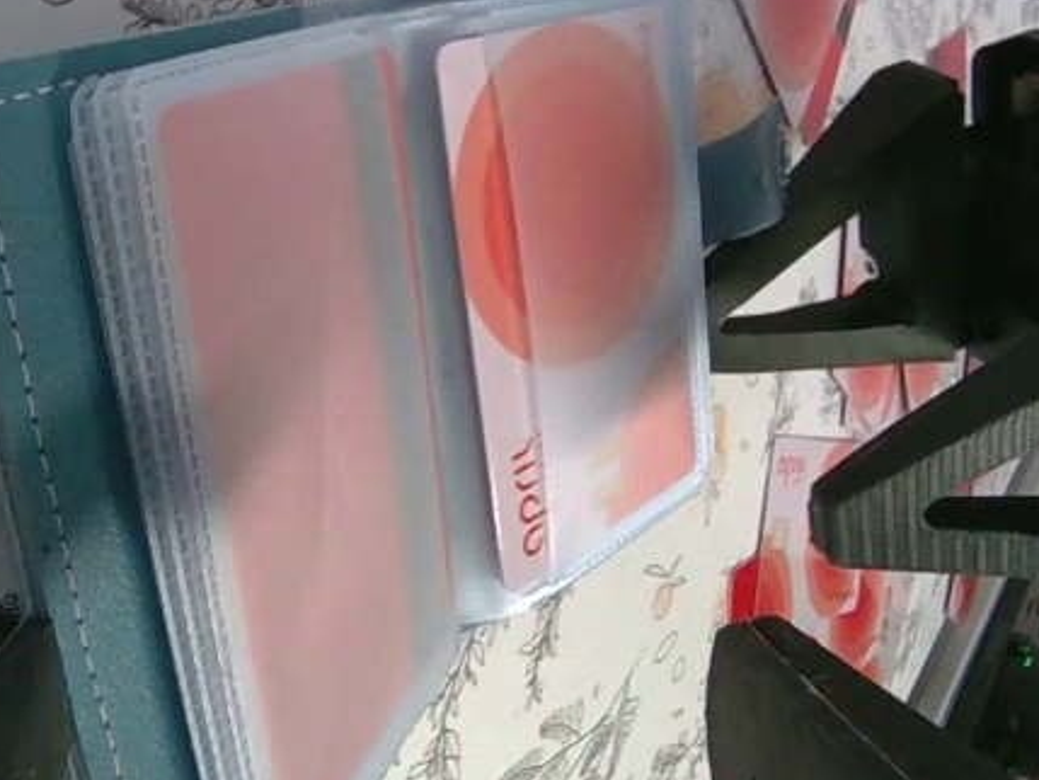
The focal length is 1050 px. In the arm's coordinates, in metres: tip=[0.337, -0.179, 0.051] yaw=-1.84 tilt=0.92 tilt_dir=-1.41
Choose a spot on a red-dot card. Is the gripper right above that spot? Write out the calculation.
Red-dot card: at (577, 238)
Where the gripper would land: (231, 613)
Offset right in the image ≈ 0.078 m
Offset up in the image ≈ 0.035 m
Image right, in the arm's axes = (cos(yaw), sin(yaw)) = (cos(-1.84), sin(-1.84)) = (-0.266, -0.964)
Image up, in the arm's axes = (-sin(yaw), cos(yaw)) = (0.964, -0.266)
Move = offset right × image right + offset up × image up = 0.078 × (-0.266, -0.964) + 0.035 × (0.964, -0.266) = (0.013, -0.085) m
Goal = tip + move = (0.337, -0.179) + (0.013, -0.085) = (0.350, -0.264) m
Distance to move = √(0.013² + (-0.085)²) = 0.086 m
Lined up (within 0.02 m)? 0.086 ≥ 0.02, so no
